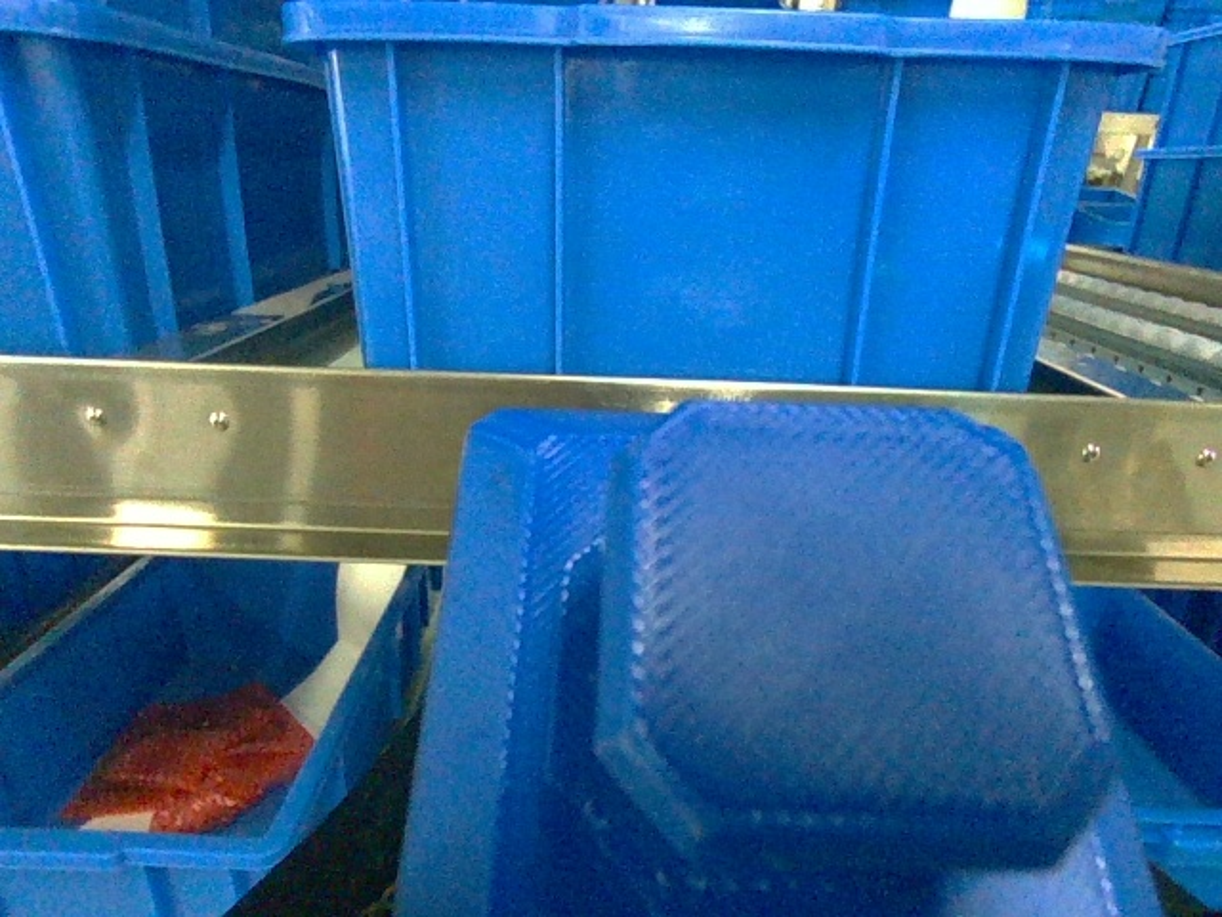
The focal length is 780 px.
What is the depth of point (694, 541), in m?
0.070
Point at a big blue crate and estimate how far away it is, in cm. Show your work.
Pixel: (592, 190)
Edges: (342, 180), (1071, 206)
Size in the image = √((1071 − 342)² + (206 − 180)²) = 729 px
Physical size ≈ 30.5 cm
Depth = focal length × physical size ÷ size in the image = 780 × 30.5 ÷ 729 = 32.6 cm
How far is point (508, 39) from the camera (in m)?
0.282
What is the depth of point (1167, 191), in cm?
110.0
